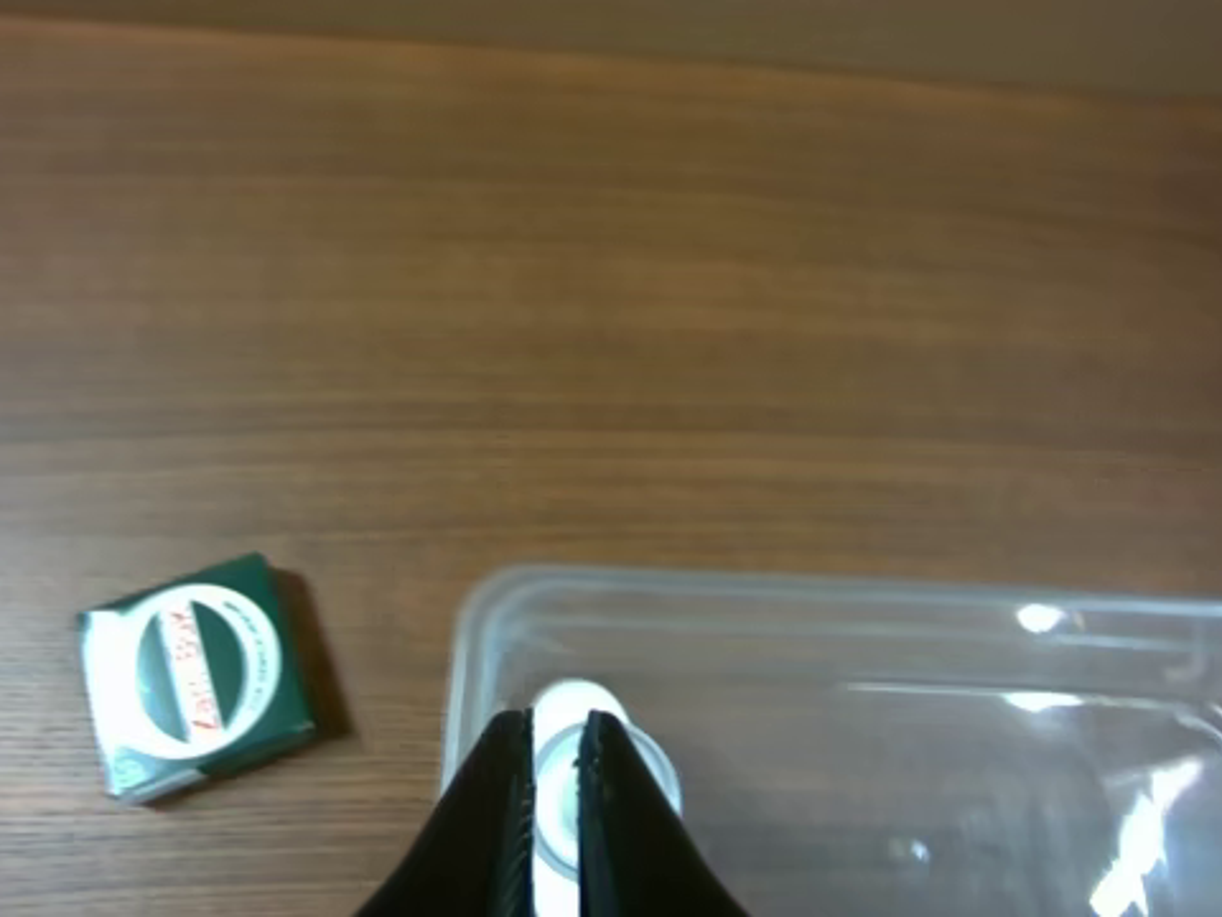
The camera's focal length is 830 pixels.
[INFO] width across the green box: 2.5 inches
[INFO] farther from lens, the container at (x=961, y=750) or the green box: the container
[INFO] the container at (x=961, y=750) / the green box at (x=197, y=699) distance: 10.6 inches
